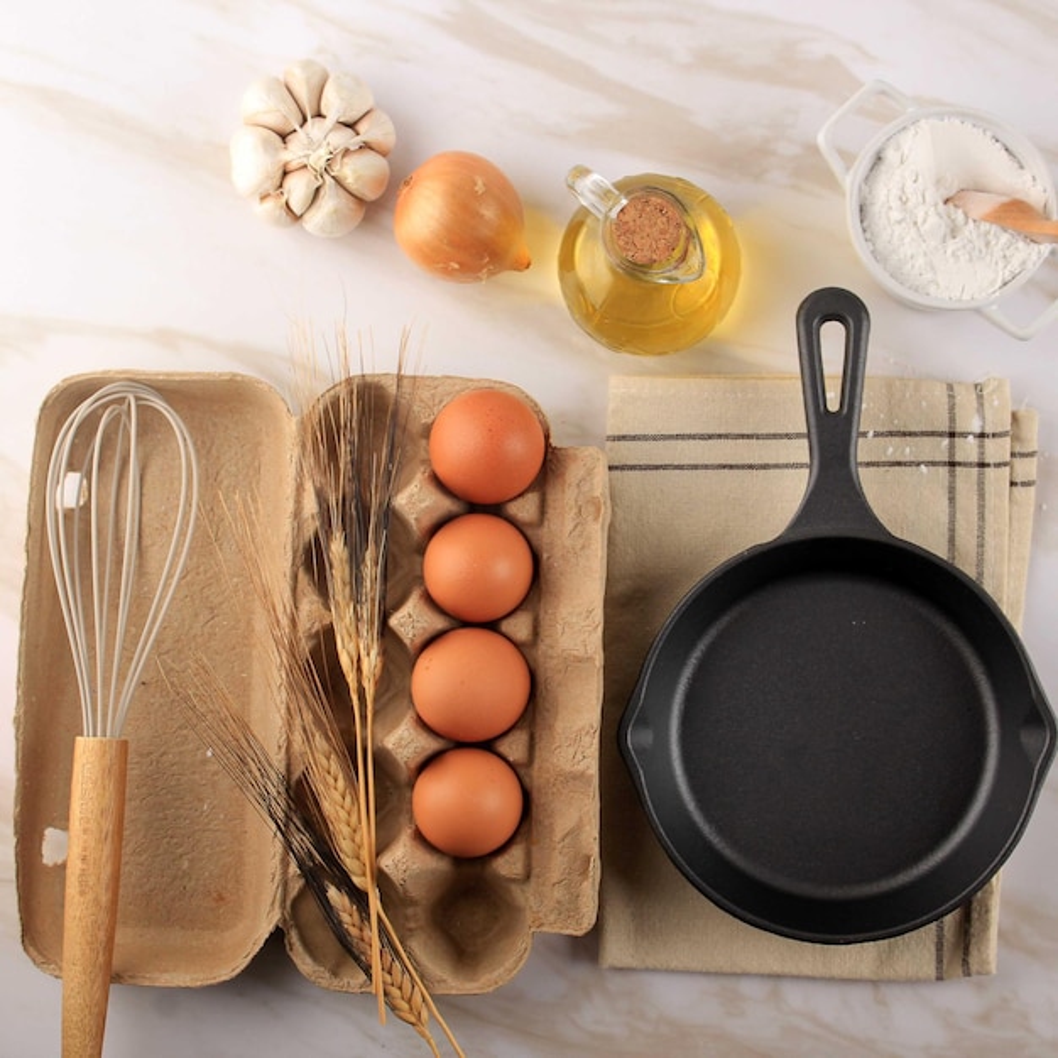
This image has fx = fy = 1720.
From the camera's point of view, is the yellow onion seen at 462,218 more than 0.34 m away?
yes

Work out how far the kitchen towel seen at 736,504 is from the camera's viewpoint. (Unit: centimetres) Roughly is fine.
69

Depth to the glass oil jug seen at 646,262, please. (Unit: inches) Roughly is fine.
25

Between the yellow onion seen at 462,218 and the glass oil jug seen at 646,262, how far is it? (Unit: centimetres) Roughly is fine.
8

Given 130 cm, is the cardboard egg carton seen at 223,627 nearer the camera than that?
yes

